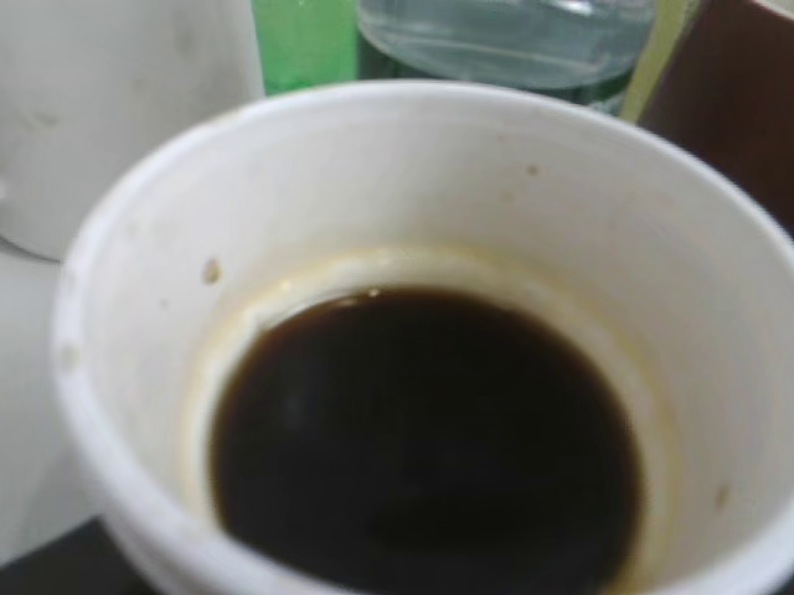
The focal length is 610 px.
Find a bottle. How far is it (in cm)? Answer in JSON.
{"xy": [572, 50], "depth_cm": 10.7}
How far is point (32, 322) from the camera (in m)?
0.155
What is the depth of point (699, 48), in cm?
14.9
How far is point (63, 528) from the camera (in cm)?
11.6
